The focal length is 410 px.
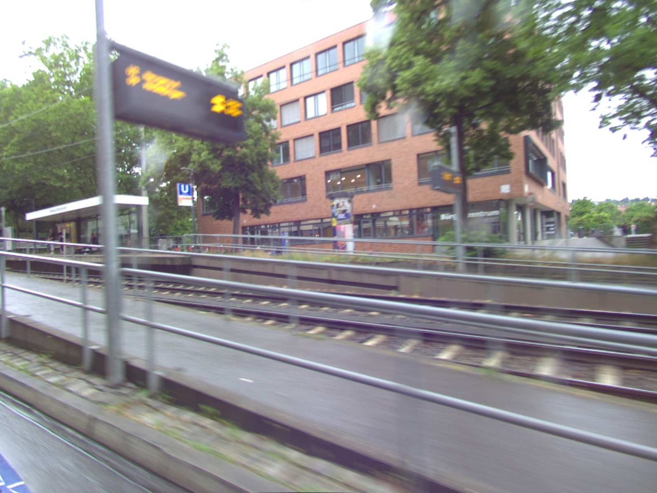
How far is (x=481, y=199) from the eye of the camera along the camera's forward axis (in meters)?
27.1

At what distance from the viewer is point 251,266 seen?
594 inches

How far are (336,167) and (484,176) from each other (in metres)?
11.4

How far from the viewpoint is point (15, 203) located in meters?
39.8

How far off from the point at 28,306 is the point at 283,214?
99.5 ft

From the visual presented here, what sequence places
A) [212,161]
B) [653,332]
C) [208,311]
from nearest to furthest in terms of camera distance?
[653,332]
[208,311]
[212,161]

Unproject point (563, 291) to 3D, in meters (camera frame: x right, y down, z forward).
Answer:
(5.37, 1.00, 9.67)

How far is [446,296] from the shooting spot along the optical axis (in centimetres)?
1112

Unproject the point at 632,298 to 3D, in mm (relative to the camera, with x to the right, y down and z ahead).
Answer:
(6395, 1072, 8982)

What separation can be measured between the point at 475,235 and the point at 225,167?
14834 millimetres

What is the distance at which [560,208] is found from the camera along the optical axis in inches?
1715

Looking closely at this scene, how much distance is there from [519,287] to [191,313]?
8.01 metres

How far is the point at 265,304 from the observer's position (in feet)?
35.0

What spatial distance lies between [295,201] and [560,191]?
96.2 ft

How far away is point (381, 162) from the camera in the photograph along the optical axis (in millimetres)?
31239

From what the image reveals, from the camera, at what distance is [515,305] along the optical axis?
9.24 m

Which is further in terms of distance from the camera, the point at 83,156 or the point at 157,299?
the point at 83,156

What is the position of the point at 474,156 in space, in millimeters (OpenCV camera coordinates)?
(6804, -4098, 19578)

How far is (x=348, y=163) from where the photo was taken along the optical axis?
32568 mm

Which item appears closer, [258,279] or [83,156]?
[258,279]

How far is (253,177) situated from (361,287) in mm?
15236

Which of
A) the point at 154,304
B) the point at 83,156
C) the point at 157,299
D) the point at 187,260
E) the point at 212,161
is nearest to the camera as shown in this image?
the point at 154,304

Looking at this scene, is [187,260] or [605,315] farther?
[187,260]
